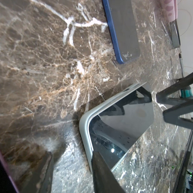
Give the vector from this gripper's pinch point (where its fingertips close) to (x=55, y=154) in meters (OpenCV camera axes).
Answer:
(-0.017, 0.000, 0.004)

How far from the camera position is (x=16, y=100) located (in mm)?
74

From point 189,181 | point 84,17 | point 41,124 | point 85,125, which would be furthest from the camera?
point 189,181

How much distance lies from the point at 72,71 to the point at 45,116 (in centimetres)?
5.3

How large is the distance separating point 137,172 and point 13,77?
0.229 meters

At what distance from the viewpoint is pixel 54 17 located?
103mm

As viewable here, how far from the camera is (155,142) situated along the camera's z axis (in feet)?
0.880

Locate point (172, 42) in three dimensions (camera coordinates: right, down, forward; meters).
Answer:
(0.237, -0.164, 0.417)

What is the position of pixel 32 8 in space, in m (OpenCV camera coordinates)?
(-0.057, -0.074, 0.087)

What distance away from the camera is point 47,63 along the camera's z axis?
0.095 m

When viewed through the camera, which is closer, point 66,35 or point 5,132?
point 5,132

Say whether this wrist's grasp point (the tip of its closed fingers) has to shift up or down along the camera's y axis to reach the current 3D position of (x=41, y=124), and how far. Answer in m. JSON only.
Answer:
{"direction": "up", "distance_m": 0.028}

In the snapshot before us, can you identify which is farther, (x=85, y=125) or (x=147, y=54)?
(x=147, y=54)

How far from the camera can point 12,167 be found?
0.069 meters

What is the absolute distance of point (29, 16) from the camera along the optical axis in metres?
0.085

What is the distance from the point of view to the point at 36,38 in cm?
8.9

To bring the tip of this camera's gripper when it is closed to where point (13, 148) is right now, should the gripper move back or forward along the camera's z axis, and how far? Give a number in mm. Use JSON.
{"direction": "back", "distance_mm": 21}

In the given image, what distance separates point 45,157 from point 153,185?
256mm

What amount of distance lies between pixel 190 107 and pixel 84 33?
0.480 ft

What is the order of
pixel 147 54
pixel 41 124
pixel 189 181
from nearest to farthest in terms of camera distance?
pixel 41 124
pixel 147 54
pixel 189 181

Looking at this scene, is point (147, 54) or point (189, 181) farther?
point (189, 181)

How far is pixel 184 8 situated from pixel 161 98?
496mm

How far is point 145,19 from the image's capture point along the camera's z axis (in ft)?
0.901

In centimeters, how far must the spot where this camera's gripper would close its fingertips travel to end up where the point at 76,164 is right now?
2.6

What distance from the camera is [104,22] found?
0.535ft

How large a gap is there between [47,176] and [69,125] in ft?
0.157

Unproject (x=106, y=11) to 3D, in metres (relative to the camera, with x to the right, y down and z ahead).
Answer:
(0.013, -0.115, 0.162)
